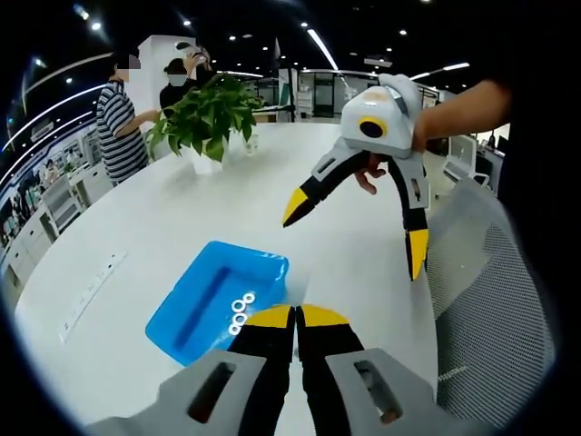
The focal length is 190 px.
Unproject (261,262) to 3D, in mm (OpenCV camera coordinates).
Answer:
(-43, 56, 246)

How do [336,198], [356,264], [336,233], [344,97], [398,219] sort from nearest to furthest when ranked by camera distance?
[356,264]
[336,233]
[398,219]
[336,198]
[344,97]

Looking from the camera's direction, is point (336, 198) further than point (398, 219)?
Yes

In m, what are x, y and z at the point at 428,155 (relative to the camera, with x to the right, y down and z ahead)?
(3.282, -1.567, 3.716)

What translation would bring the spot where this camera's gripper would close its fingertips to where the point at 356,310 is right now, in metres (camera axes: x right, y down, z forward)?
(0.077, 0.061, 0.108)

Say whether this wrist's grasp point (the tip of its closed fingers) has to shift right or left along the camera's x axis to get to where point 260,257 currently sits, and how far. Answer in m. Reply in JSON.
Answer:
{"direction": "left", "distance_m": 0.048}

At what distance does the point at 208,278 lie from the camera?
249 millimetres

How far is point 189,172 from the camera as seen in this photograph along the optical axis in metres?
0.657

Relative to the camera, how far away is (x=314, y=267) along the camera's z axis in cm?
28.8

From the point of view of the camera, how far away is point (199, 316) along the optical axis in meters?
0.211

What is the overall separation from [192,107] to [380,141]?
0.537 m

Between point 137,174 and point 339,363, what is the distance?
1112 mm

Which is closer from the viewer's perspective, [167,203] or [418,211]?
[418,211]

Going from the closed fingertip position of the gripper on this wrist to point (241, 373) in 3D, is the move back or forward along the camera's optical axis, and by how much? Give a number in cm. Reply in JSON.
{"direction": "back", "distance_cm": 7.0}

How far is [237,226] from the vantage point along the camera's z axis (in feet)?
1.224

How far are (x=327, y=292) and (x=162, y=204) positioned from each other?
493 mm

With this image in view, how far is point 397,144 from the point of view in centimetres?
15.8

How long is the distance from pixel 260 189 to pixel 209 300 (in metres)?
0.332

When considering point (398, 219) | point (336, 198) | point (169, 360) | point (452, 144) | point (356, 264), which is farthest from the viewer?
point (452, 144)

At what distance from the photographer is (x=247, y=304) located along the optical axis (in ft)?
0.760

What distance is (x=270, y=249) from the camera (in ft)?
1.060

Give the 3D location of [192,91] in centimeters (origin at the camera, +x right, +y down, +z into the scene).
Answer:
(-33.9, -42.6, 46.8)

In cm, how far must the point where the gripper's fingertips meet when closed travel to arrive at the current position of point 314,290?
14.7

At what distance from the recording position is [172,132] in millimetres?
447

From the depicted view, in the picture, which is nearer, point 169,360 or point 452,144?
point 169,360

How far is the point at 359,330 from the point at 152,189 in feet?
2.429

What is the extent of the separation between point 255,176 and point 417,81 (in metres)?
6.501
